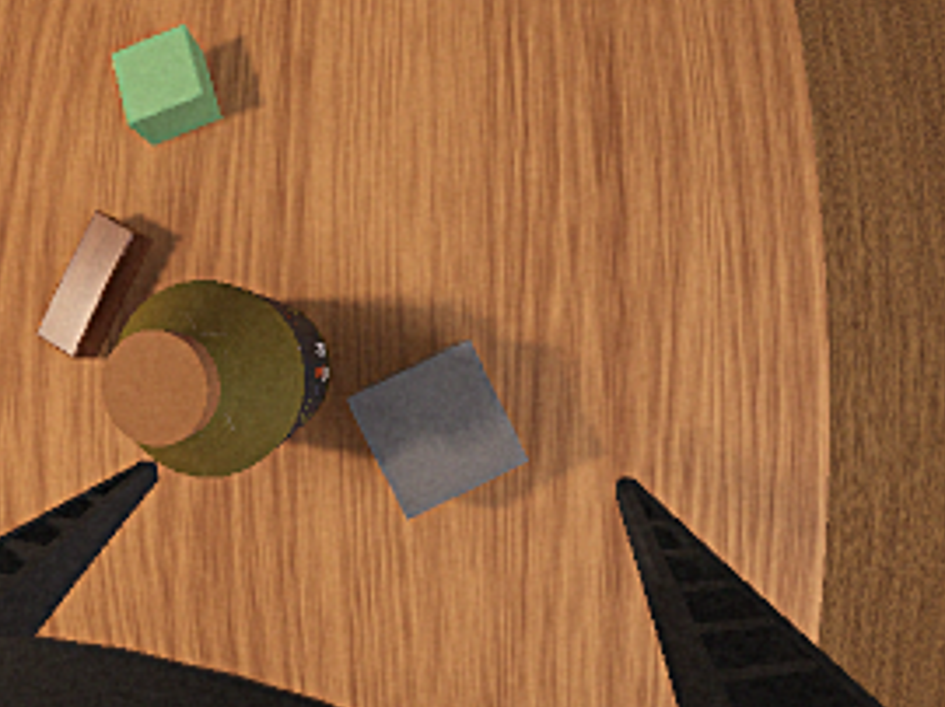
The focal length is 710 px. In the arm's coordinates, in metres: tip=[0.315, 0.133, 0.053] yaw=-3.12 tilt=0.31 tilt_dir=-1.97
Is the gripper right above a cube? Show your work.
Cube: pixel (435, 428)
Where the gripper would land: (387, 413)
Offset right in the picture: about 0.020 m
Offset up in the picture: about -0.006 m
Picture right, in the arm's axes = (cos(yaw), sin(yaw)) = (cos(-3.12), sin(-3.12)) = (-1.000, -0.022)
Picture up, in the arm's axes = (-sin(yaw), cos(yaw)) = (0.022, -1.000)
Move = offset right * picture right + offset up * picture up = 0.020 * (-1.000, -0.022) + (-0.006) * (0.022, -1.000) = (-0.020, 0.006) m
Target = tip + move = (0.315, 0.133) + (-0.020, 0.006) = (0.295, 0.139) m
Distance to move = sqrt((-0.020)^2 + 0.006^2) = 0.021 m
Lined up (within 0.02 m)? 0.021 >= 0.02, so no
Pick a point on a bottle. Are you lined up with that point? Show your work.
Bottle: pixel (183, 383)
Where the gripper would land: (387, 413)
Offset right in the picture: about -0.051 m
Offset up in the picture: about 0.016 m
Picture right, in the arm's axes = (cos(yaw), sin(yaw)) = (cos(-3.12), sin(-3.12)) = (-1.000, -0.022)
Picture up, in the arm's axes = (-sin(yaw), cos(yaw)) = (0.022, -1.000)
Move = offset right * picture right + offset up * picture up = -0.051 * (-1.000, -0.022) + 0.016 * (0.022, -1.000) = (0.051, -0.015) m
Target = tip + move = (0.315, 0.133) + (0.051, -0.015) = (0.366, 0.118) m
Distance to move = sqrt(0.051^2 + (-0.015)^2) = 0.053 m
Lined up (within 0.02 m)? 0.053 >= 0.02, so no
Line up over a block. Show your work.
Block: pixel (92, 285)
Where the gripper would land: (387, 413)
Offset right in the picture: about -0.136 m
Offset up in the picture: about 0.050 m
Picture right, in the arm's axes = (cos(yaw), sin(yaw)) = (cos(-3.12), sin(-3.12)) = (-1.000, -0.022)
Picture up, in the arm's axes = (-sin(yaw), cos(yaw)) = (0.022, -1.000)
Move = offset right * picture right + offset up * picture up = -0.136 * (-1.000, -0.022) + 0.050 * (0.022, -1.000) = (0.137, -0.047) m
Target = tip + move = (0.315, 0.133) + (0.137, -0.047) = (0.452, 0.086) m
Distance to move = sqrt(0.137^2 + (-0.047)^2) = 0.145 m
Already lined up (within 0.02 m)? 0.145 >= 0.02, so no
